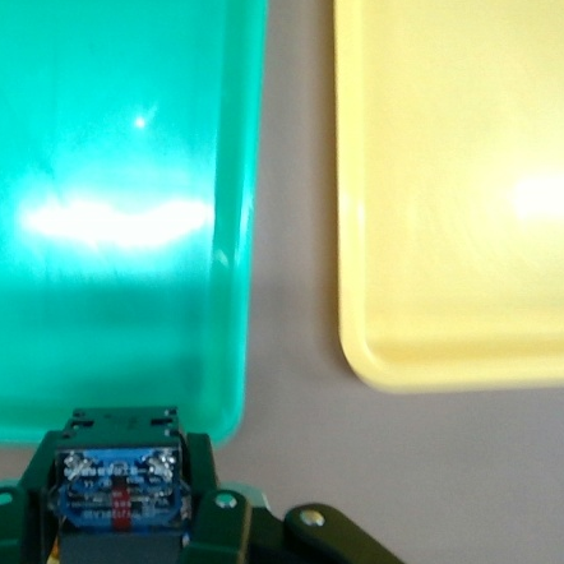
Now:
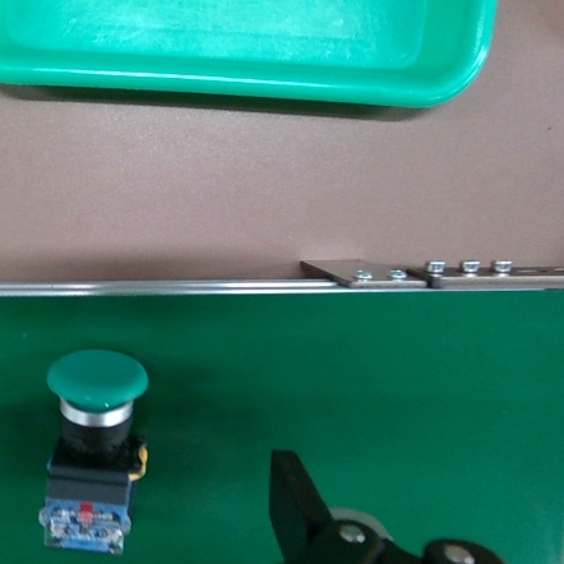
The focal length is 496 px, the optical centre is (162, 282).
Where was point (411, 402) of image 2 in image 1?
out of view
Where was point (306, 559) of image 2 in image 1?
on the gripper
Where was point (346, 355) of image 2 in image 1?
out of view
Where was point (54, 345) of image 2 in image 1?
out of view
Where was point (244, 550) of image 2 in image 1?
out of view
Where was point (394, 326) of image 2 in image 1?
out of view
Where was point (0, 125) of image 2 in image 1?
out of view
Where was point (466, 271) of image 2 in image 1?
out of view
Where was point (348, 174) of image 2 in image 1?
hidden
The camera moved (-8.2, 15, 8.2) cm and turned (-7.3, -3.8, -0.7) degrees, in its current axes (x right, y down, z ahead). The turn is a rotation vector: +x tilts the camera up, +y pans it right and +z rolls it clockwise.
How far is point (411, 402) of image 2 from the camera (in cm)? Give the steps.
Same point in image 1: out of view, so can't triangulate
Depth: about 21.2 cm
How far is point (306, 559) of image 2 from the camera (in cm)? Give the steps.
Same point in image 1: it moves with the camera, so can't triangulate
Depth: about 9.4 cm
